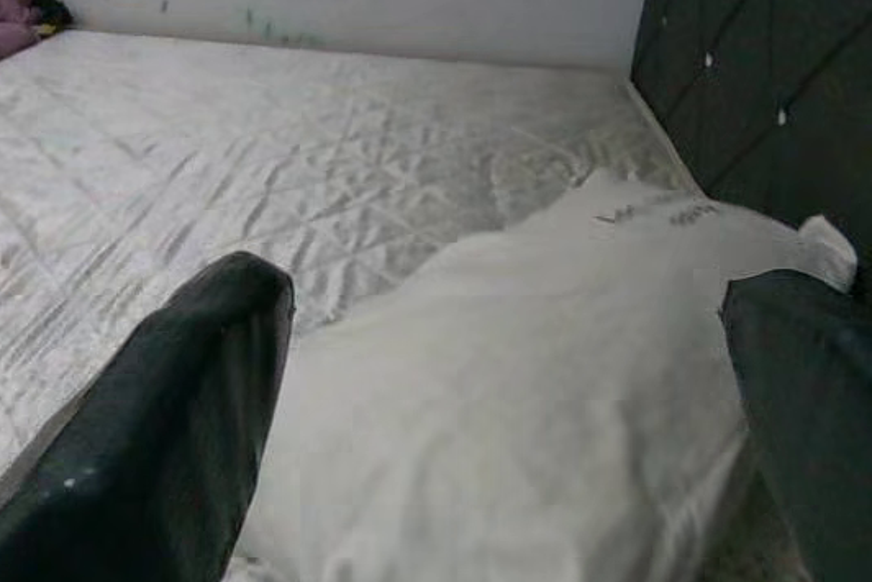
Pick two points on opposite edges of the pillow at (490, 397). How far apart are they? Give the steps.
Real size ≈ 29.1 cm
Opposite edges: (345, 321), (721, 518)
Size in pixels = √((721 - 345)² + (518 - 321)²) = 424 px
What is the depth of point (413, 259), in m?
0.812
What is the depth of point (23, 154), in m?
0.957
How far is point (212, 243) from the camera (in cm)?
80.5
